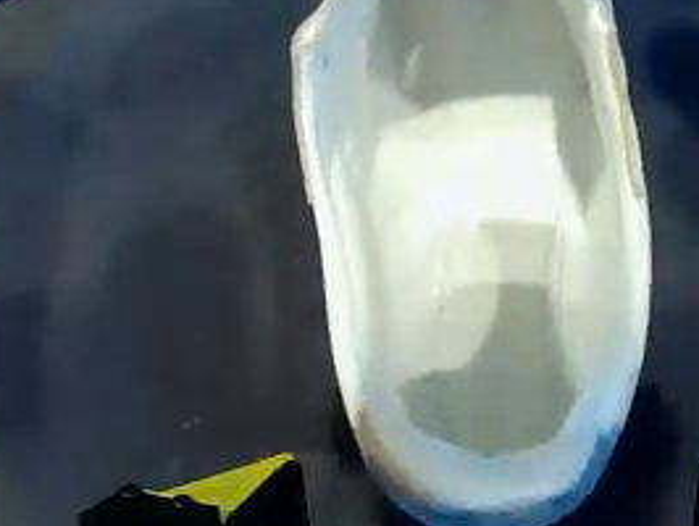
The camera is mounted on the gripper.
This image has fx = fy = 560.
> By how much does the camera's distance to the spot at pixel (116, 380) exceed its distance to the spot at pixel (337, 203) in centimetres? Just the number.
11.6
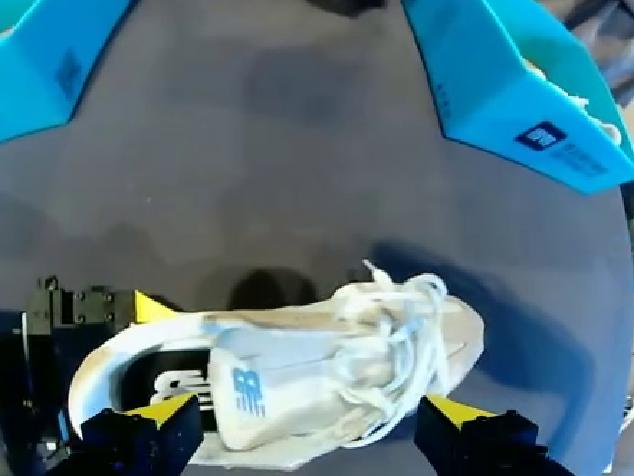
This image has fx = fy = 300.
> By how much does the camera's distance to the spot at pixel (252, 284) exceed its distance to the tongue at (262, 397) in centimetres? Just the number.
9.7
